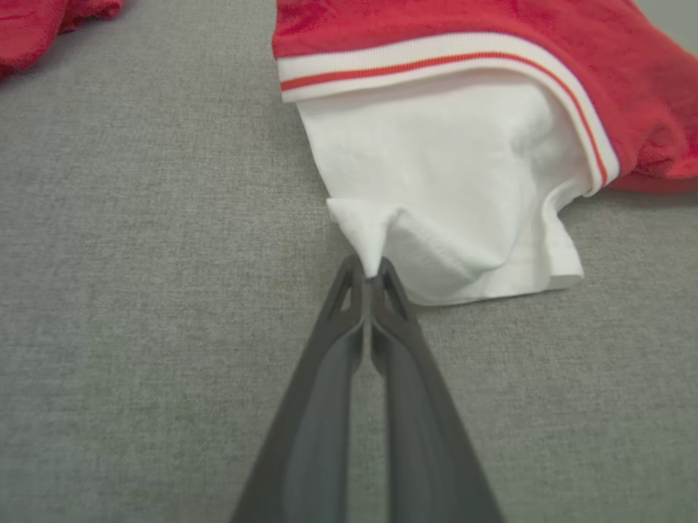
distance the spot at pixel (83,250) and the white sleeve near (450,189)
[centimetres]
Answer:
13.4 cm
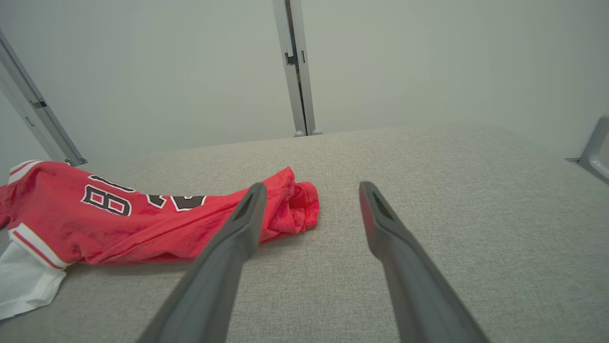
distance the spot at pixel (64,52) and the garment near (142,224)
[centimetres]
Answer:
97.4 cm
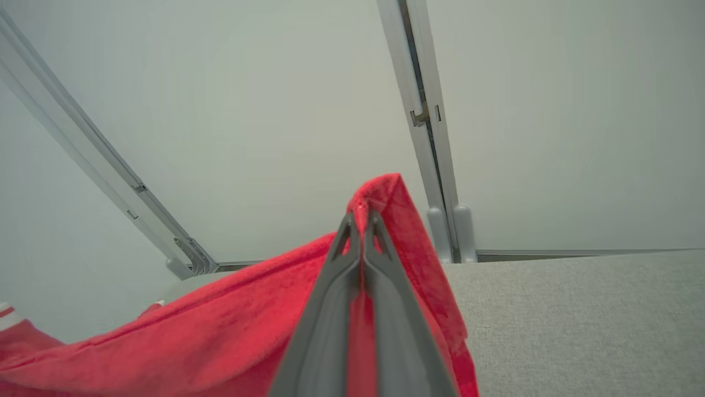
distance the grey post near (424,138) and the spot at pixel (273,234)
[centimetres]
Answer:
61.0 cm
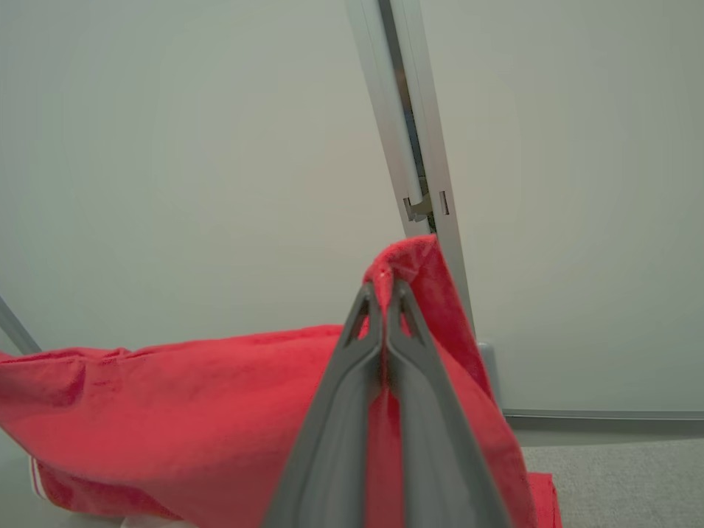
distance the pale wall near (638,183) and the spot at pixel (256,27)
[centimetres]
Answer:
52.5 cm
